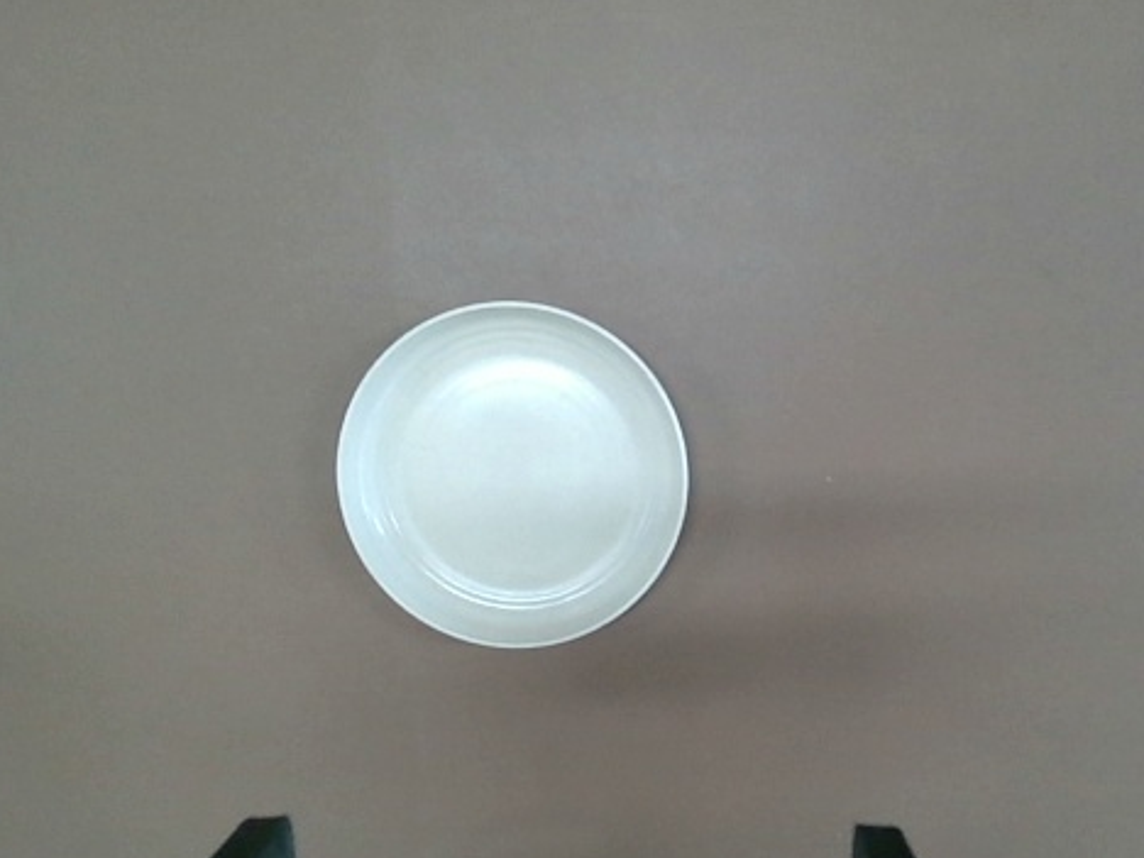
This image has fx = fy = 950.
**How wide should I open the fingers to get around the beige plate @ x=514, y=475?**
It's about 19.9 cm across.

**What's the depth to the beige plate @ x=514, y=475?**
55.2 cm or so.

